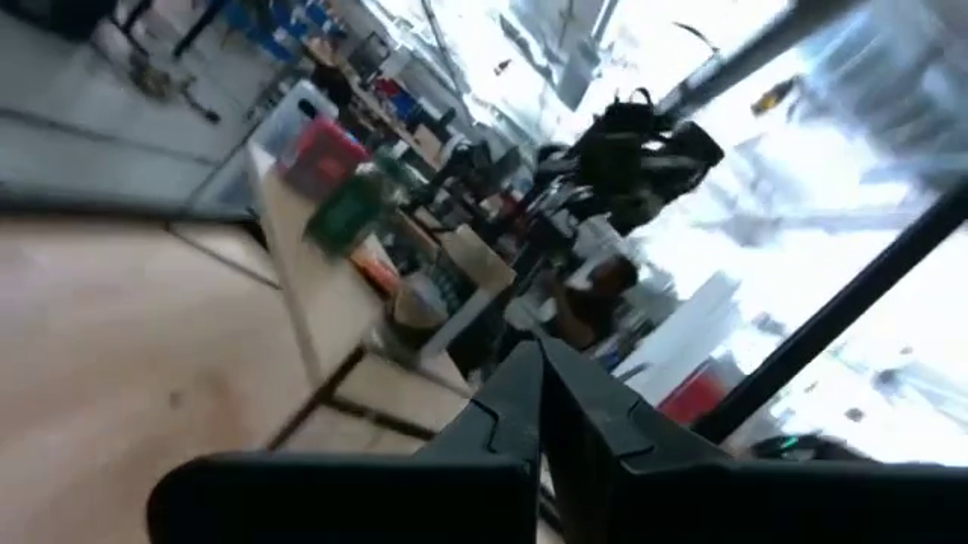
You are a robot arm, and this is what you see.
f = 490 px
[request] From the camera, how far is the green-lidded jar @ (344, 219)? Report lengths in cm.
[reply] 43.2 cm or so.
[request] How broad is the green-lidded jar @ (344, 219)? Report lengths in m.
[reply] The green-lidded jar @ (344, 219): about 0.046 m.
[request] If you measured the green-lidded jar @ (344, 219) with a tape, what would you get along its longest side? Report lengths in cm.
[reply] I'd guess 10.2 cm.
